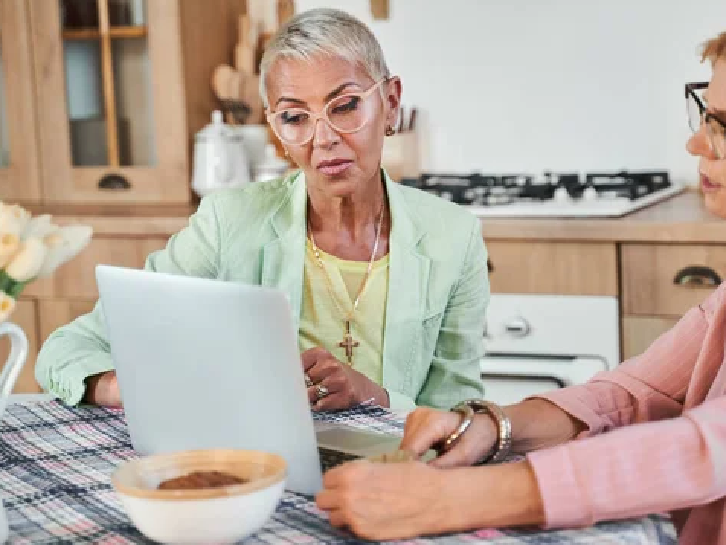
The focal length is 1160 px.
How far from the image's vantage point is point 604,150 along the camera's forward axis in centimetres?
318

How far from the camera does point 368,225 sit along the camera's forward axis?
198cm

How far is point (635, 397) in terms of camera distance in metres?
1.44

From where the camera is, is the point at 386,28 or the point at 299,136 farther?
the point at 386,28

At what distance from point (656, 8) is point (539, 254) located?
86 centimetres

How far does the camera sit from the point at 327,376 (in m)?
1.53

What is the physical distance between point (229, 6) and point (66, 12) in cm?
47

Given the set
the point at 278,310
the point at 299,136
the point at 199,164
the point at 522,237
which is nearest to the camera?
the point at 278,310

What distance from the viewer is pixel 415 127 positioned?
337 cm

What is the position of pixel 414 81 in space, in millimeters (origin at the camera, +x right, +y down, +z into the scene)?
(148, -553, 3368)

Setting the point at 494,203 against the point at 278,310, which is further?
the point at 494,203

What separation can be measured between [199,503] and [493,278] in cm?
179

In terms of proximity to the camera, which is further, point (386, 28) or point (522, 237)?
point (386, 28)

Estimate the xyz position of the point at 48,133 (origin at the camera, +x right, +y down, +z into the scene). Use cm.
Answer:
(-91, -40, 338)

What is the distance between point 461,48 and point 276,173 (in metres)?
0.63

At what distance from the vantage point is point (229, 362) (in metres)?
1.15

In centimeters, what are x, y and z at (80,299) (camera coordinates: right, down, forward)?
(-77, 7, 319)

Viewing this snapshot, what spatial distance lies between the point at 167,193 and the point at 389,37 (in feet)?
2.58

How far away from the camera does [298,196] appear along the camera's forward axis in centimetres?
193

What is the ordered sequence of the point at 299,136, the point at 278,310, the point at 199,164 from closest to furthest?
1. the point at 278,310
2. the point at 299,136
3. the point at 199,164

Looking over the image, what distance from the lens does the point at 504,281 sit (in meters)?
2.74

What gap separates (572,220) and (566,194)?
254mm

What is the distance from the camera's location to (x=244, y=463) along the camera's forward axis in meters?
1.11
